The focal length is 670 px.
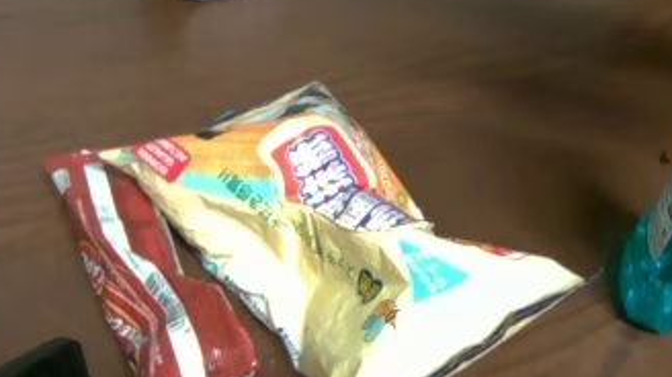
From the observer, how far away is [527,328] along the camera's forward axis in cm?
32.1

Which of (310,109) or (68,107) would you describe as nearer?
(310,109)

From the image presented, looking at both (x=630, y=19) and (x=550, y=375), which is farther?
(x=630, y=19)

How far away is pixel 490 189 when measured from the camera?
0.392 meters

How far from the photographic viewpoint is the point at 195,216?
315mm

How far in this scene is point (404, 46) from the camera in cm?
50.0

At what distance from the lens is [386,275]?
0.257m

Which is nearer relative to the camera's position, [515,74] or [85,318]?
[85,318]

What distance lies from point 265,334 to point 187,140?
0.324ft

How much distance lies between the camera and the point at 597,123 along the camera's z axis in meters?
0.447

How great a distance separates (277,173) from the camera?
0.308m

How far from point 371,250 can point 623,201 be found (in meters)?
0.206

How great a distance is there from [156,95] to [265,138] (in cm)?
14.7

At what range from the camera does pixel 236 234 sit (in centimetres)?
31.3

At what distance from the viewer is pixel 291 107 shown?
0.342 m

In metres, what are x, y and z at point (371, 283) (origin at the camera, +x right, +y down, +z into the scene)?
(0.015, 0.037, 0.262)

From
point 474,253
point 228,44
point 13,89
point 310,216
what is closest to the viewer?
point 474,253

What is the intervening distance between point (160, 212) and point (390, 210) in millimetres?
111

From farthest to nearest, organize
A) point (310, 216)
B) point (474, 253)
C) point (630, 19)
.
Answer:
point (630, 19) > point (310, 216) > point (474, 253)

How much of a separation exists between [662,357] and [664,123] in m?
0.206

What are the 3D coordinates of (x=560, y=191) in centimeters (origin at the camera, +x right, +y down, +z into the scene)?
(13.7, 0.2, 39.4)

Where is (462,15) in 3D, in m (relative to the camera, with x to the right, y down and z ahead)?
(0.106, -0.145, 0.544)

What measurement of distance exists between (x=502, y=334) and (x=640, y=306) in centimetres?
7.4
